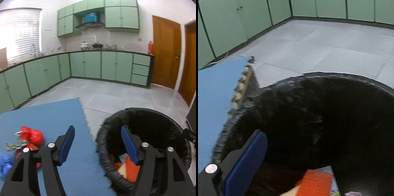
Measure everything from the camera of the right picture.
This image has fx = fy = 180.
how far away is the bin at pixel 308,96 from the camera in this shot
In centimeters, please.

33.0 centimeters

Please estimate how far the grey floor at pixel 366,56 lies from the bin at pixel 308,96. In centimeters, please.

112.7 centimeters

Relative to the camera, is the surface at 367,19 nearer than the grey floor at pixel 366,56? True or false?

false

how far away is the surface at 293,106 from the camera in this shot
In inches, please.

13.0 inches

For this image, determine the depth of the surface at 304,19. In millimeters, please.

2284 millimeters

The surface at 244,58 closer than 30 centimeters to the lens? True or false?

false

